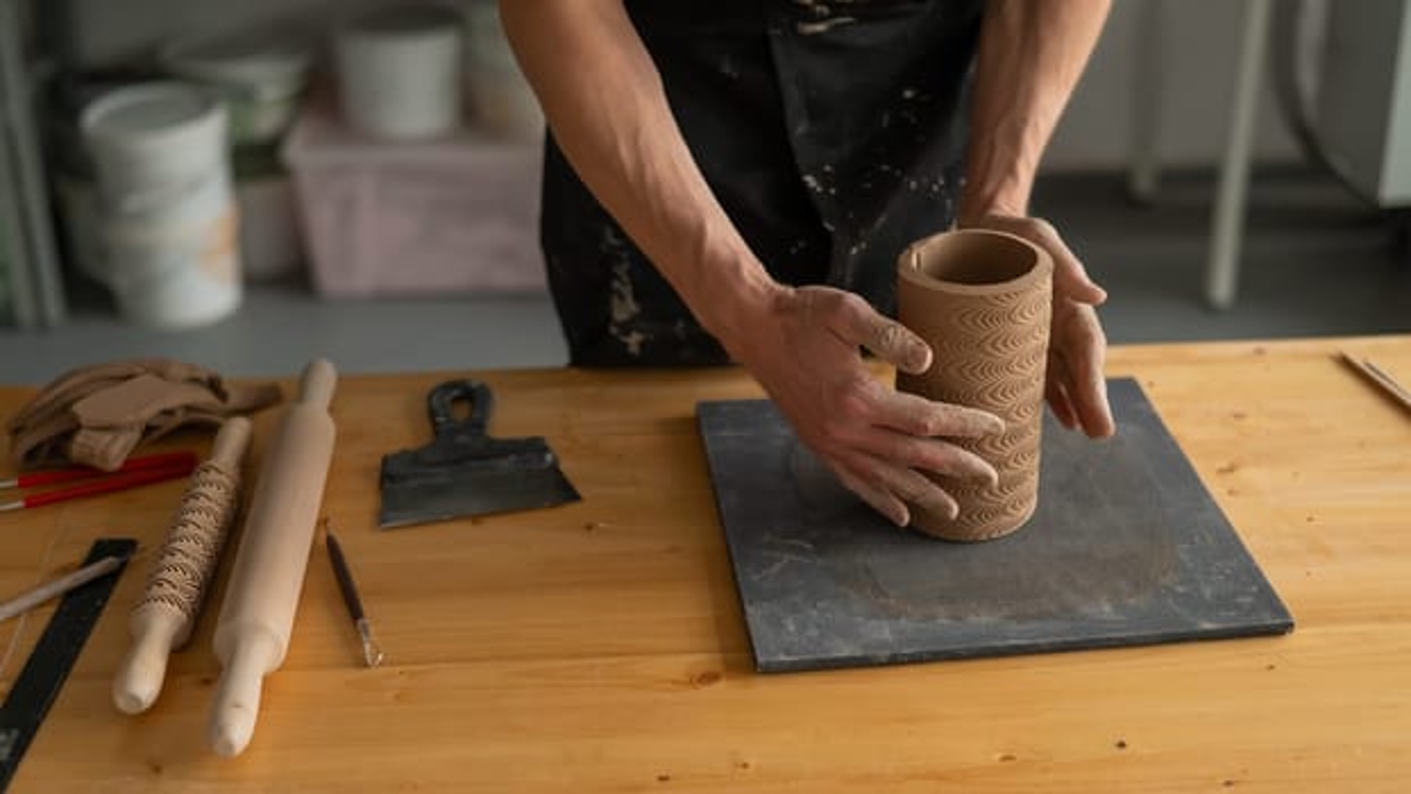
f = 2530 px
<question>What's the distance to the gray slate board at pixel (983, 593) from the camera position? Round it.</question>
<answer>About 1.7 meters</answer>
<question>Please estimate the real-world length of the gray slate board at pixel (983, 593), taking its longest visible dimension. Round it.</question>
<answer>About 0.4 meters</answer>
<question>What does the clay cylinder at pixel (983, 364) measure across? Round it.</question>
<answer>About 0.1 meters</answer>
